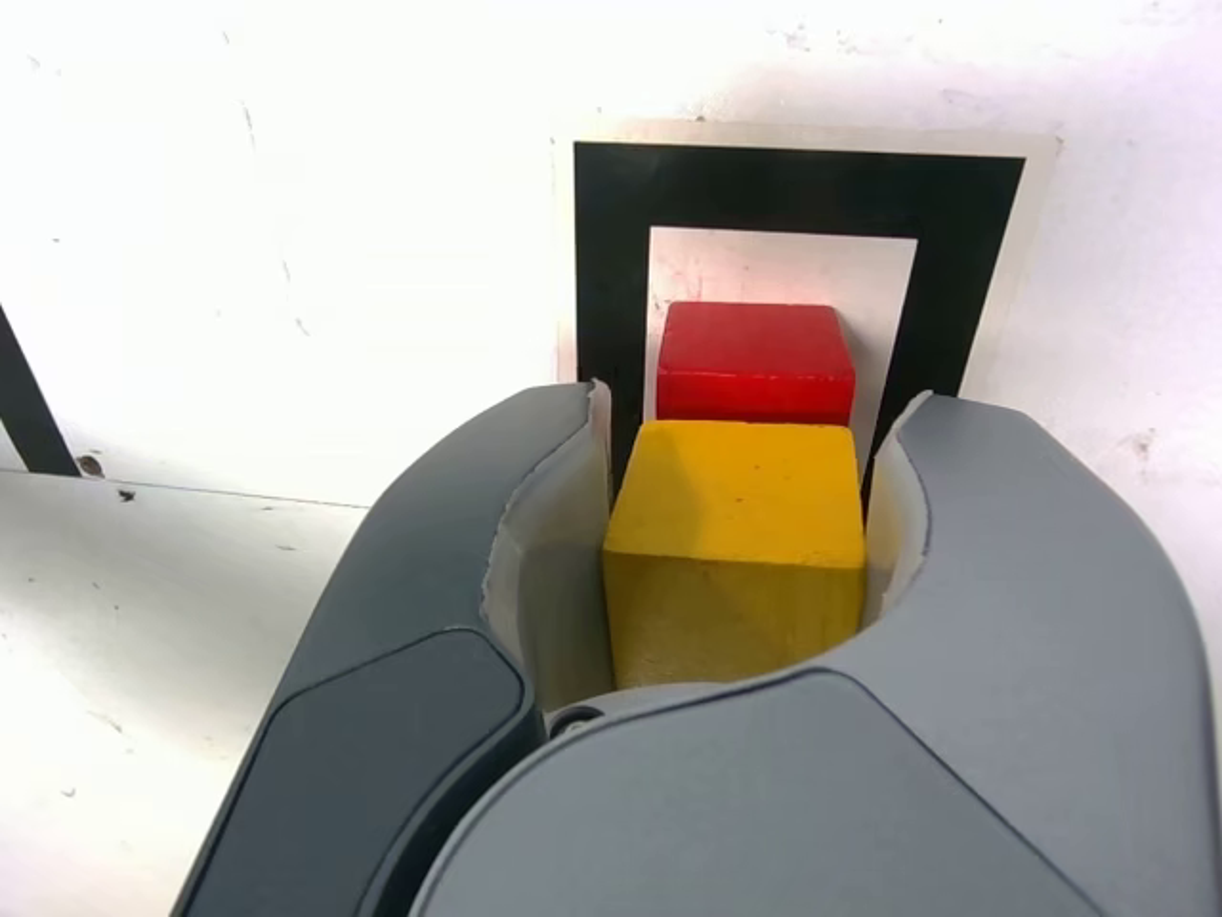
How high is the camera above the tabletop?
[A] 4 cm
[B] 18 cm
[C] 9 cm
B

